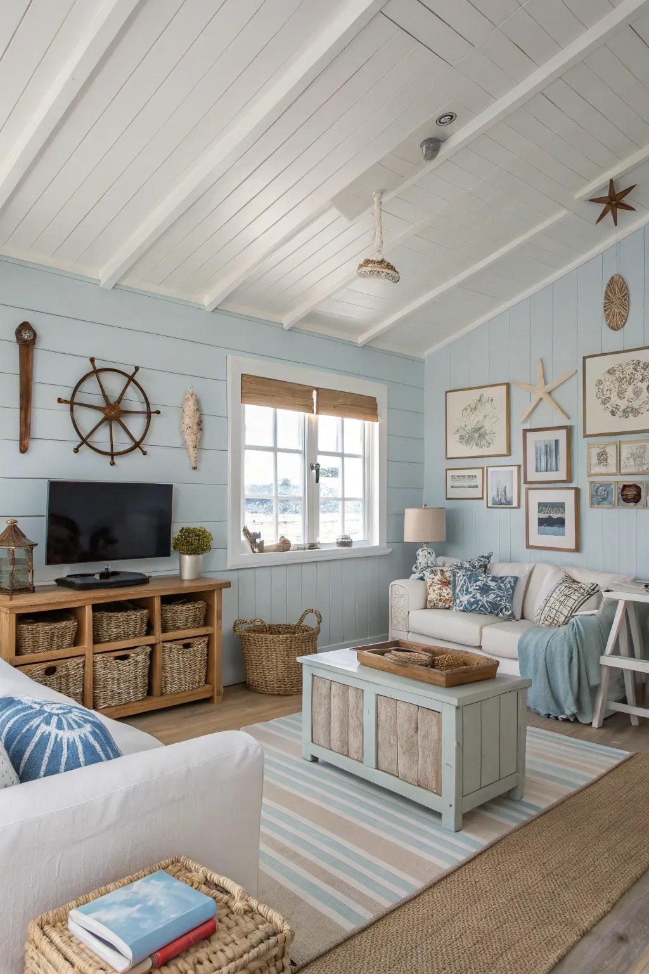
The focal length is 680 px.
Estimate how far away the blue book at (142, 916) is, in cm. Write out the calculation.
Edge pixels: (68, 927), (216, 905)
Physical size ≈ 25.2 cm
Size in the image = √((216 - 68)² + (927 - 905)²) = 150 px
Distance = focal length × physical size / size in the image = 680 × 25.2 / 150 = 114.2 cm
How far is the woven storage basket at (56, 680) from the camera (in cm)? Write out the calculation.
Edge pixels: (19, 667), (84, 667)
Physical size ≈ 33.4 cm
Size in the image = 84 - 19 = 65 px
Distance = focal length × physical size / size in the image = 680 × 33.4 / 65 = 349.4 cm
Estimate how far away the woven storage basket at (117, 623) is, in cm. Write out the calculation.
Edge pixels: (92, 623), (149, 623)
Physical size ≈ 31.0 cm
Size in the image = 149 - 92 = 57 px
Distance = focal length × physical size / size in the image = 680 × 31.0 / 57 = 369.8 cm
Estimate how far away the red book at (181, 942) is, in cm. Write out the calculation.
Edge pixels: (151, 963), (216, 924)
Physical size ≈ 12.7 cm
Size in the image = √((216 - 151)² + (963 - 924)²) = 76 px
Distance = focal length × physical size / size in the image = 680 × 12.7 / 76 = 113.6 cm
